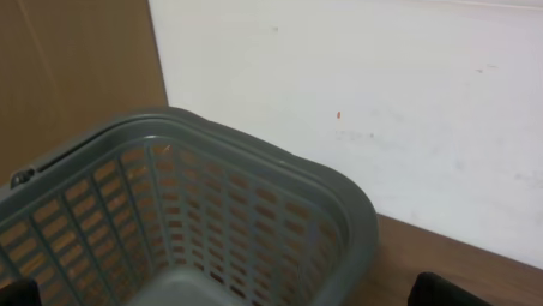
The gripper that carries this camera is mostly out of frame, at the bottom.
Operator: Along the line the hand is pointing, how far ahead of the fingertips does the grey plastic lattice basket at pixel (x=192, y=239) lie?
Robot: 33.2 centimeters
Operator: Should the hand be moved left or right to match up with the grey plastic lattice basket?
Robot: left
